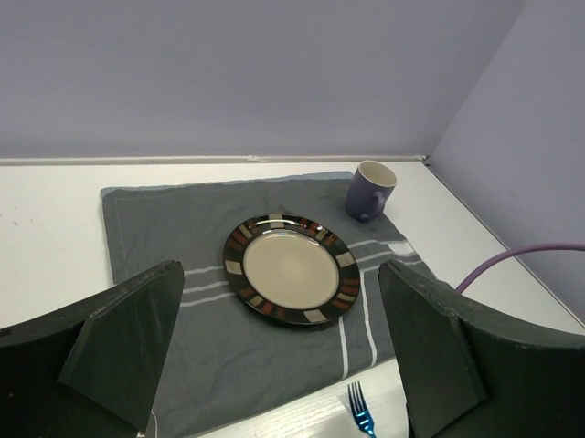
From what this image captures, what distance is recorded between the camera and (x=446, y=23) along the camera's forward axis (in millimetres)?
738

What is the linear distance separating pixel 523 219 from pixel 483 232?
0.095 metres

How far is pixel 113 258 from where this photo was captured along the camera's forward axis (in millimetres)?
505

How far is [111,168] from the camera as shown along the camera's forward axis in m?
0.647

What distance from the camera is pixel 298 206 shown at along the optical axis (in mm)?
697

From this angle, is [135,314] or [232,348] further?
[232,348]

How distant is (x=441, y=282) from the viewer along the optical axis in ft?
2.177

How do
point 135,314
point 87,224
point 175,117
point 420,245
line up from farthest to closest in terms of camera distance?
1. point 420,245
2. point 175,117
3. point 87,224
4. point 135,314

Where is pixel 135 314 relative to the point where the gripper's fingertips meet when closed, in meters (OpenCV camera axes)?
(-0.042, 0.011, -0.043)

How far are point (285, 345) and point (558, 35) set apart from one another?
82.0cm

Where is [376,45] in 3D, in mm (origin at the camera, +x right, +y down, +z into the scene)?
(163, -362, 716)

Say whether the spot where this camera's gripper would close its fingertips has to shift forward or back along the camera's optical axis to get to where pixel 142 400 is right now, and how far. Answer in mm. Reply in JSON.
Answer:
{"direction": "back", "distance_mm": 39}

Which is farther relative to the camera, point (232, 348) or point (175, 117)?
point (175, 117)

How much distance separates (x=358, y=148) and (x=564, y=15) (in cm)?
48.5

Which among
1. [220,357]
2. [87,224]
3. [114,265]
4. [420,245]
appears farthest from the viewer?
[420,245]

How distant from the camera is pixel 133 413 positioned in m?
0.104

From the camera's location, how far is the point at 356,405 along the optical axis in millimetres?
456

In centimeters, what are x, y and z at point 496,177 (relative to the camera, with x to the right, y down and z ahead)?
(49.7, -11.6, 87.5)

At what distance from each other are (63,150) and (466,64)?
2.895 feet

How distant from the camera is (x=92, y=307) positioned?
0.092 m

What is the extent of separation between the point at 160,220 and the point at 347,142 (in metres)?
0.507

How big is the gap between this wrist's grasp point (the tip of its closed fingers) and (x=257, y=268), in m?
0.417

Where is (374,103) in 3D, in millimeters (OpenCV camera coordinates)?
(183, -280, 825)

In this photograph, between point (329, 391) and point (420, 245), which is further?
point (420, 245)

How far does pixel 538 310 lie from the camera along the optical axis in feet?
2.243

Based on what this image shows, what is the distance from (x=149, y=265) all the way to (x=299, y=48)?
1.534ft

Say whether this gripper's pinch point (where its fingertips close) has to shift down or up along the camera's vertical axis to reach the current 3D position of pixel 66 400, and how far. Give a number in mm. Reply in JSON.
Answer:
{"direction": "down", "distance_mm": 21}
